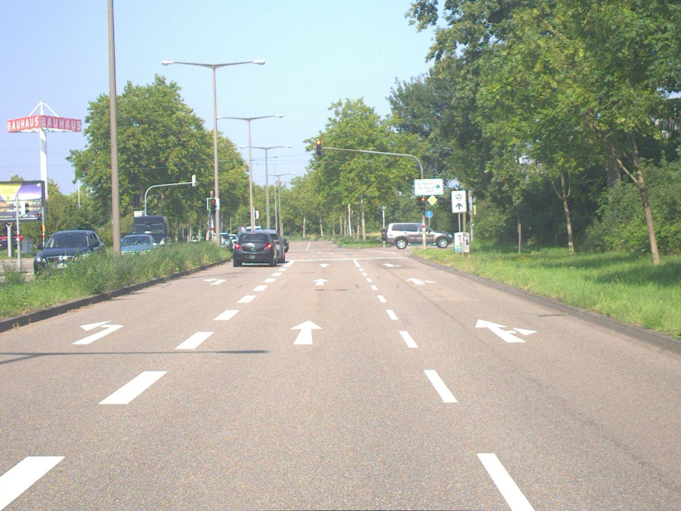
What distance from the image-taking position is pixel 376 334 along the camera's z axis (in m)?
21.2

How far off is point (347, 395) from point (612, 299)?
11.6 meters

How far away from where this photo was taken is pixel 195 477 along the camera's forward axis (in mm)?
9150

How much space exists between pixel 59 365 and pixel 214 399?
3700mm

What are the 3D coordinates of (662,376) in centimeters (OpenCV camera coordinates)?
(326, 122, 1469)

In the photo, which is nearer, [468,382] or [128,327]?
[468,382]

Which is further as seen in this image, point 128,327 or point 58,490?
point 128,327

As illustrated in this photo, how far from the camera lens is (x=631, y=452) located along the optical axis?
9.89m

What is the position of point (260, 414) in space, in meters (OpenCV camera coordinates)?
(-0.66, 1.31, 12.05)

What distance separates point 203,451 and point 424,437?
1681 millimetres

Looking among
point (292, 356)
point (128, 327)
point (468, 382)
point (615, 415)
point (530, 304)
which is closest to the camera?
point (615, 415)

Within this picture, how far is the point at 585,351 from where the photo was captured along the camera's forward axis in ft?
59.4

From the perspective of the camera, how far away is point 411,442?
10.5 metres

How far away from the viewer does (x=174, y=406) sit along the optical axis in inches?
500

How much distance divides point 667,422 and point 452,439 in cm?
194

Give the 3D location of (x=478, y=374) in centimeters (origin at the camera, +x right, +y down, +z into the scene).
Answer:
(146, 125, 1540)

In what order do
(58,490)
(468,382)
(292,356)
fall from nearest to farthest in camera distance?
(58,490)
(468,382)
(292,356)

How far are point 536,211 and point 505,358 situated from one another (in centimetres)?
5695

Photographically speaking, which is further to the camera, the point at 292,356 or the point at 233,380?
the point at 292,356

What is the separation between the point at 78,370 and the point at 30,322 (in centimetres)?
733

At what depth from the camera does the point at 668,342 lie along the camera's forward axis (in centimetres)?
1854

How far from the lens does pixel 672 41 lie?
76.6 feet

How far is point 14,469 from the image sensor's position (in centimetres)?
942
